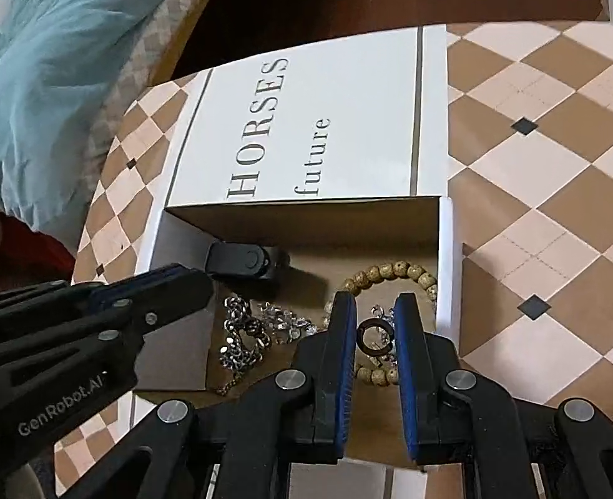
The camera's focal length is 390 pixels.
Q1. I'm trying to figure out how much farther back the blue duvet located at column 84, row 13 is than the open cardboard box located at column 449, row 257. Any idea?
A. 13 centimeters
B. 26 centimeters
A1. B

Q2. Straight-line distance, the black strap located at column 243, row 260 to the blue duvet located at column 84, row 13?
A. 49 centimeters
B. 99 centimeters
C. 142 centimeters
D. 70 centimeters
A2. A

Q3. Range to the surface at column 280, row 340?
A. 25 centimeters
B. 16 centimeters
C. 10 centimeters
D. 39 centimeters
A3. A

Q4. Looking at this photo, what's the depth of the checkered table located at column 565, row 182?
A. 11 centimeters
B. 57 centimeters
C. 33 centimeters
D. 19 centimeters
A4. D

